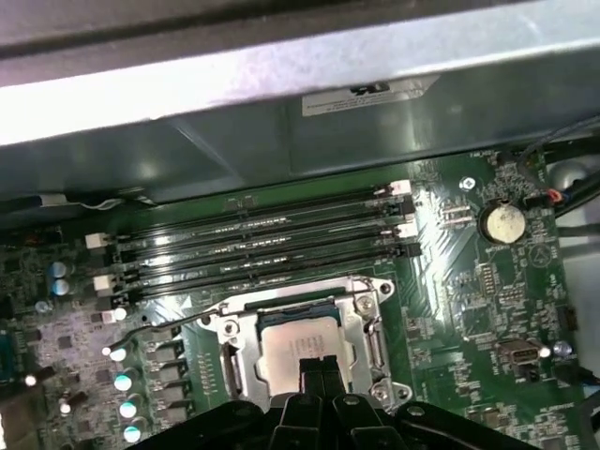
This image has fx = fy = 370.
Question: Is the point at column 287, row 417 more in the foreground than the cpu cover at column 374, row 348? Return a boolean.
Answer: true

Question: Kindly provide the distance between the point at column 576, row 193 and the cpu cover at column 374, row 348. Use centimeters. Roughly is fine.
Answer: Around 14 cm, point to point.

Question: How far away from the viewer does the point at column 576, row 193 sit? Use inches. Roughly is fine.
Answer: 8 in, roughly.

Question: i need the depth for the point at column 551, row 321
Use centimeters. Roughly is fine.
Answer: It's roughly 20 cm from the lens.

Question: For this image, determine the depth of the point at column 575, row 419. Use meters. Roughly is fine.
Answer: 0.20 m from the camera.

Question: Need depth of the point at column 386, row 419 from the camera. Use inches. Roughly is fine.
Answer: Approximately 4 in.

